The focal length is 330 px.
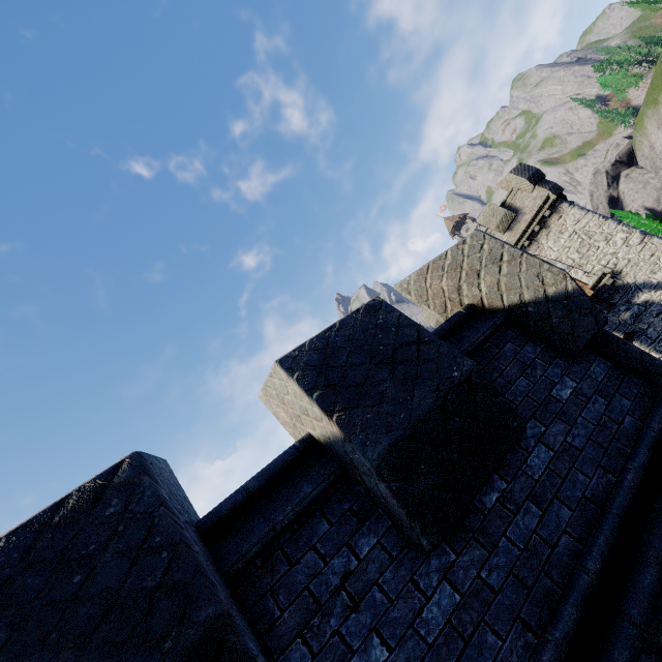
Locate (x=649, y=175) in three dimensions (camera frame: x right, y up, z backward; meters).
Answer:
(61.56, 30.13, -64.06)

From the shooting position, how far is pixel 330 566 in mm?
2328

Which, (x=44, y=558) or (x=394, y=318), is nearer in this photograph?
(x=44, y=558)

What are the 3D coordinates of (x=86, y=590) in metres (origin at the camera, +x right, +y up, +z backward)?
(-1.32, -1.40, -1.79)

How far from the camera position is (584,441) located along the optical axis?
303cm

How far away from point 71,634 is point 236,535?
98 cm

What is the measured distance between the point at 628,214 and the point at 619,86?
25.8m

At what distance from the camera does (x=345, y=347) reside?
298 centimetres

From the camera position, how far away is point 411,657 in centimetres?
204

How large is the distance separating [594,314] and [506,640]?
3144mm

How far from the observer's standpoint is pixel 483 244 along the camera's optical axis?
4262mm

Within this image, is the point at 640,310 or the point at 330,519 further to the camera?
the point at 640,310

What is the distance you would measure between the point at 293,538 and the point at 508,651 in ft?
4.97

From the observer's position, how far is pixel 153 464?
2426 mm

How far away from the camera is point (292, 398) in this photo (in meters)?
2.92

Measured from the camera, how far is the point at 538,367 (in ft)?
11.7

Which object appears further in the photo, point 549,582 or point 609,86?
point 609,86

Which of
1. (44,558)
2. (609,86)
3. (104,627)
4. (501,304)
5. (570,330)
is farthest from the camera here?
(609,86)

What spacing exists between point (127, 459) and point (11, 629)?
888 millimetres

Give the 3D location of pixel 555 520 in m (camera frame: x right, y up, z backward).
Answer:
(1.75, -1.48, -2.58)

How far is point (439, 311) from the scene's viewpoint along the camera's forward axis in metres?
4.43

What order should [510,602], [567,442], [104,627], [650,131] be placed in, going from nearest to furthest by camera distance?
[104,627], [510,602], [567,442], [650,131]

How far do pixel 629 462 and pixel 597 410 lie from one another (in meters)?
0.52
